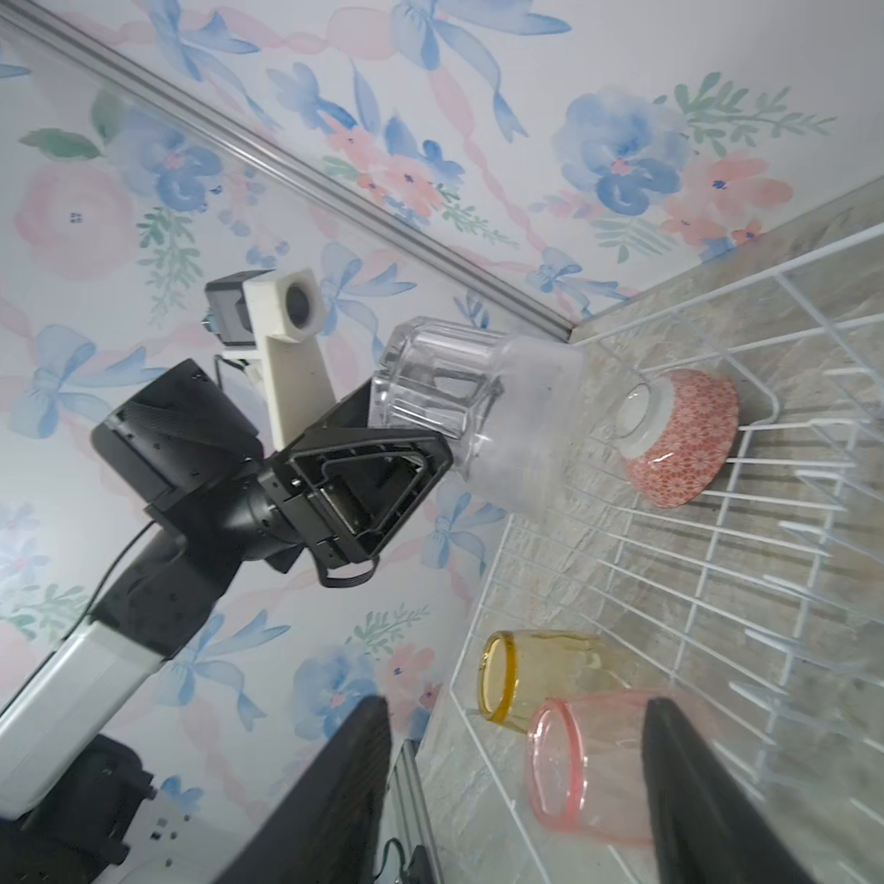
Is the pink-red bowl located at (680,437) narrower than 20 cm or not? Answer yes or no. Yes.
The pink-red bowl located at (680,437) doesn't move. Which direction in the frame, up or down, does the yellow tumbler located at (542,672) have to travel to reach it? Up.
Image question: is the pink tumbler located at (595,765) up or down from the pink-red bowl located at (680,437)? Down.
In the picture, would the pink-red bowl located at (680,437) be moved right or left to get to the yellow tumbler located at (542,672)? Left.
